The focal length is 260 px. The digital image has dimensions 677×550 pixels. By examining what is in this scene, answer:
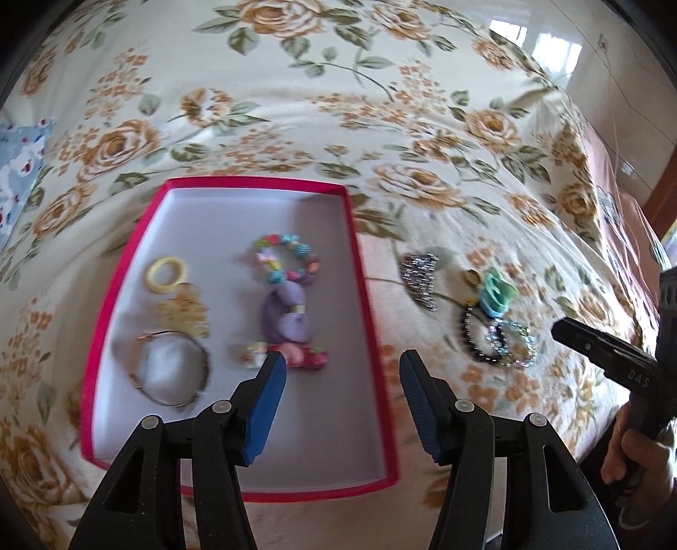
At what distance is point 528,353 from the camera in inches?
8.39

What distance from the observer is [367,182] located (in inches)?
13.27

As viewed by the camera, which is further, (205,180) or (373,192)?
(373,192)

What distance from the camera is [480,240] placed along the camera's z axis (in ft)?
1.02

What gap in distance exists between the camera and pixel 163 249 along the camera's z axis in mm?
210

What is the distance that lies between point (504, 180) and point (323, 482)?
632 millimetres

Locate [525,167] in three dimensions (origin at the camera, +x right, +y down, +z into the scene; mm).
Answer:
(494, -330, 520)

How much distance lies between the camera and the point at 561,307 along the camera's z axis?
0.27 m

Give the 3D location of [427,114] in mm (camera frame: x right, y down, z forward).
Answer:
(193, -400, 477)

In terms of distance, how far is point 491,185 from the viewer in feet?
1.41

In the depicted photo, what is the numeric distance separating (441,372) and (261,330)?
0.15 m

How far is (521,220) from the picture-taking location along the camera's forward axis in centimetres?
37.7

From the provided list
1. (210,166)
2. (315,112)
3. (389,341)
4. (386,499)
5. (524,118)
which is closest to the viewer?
(386,499)

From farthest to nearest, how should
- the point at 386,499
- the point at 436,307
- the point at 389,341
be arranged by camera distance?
1. the point at 436,307
2. the point at 389,341
3. the point at 386,499

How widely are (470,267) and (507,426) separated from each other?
0.25m

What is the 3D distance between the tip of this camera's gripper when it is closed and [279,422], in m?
0.07

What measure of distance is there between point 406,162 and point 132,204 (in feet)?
1.39

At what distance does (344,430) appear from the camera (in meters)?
0.16

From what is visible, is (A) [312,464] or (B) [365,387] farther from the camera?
(B) [365,387]

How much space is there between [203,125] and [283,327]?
415 millimetres

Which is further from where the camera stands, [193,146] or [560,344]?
[193,146]

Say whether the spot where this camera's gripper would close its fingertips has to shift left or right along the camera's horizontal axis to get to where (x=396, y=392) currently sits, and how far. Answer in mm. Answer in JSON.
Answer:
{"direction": "right", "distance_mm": 40}

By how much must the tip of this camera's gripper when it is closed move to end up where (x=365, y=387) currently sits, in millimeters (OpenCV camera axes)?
(16, 36, 48)

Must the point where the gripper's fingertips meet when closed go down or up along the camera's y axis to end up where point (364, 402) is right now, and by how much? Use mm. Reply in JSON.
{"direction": "down", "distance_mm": 45}

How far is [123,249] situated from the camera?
199 millimetres

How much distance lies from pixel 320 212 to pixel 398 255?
3.85 inches

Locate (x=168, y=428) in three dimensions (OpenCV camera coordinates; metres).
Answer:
(-0.059, 0.047, 0.064)
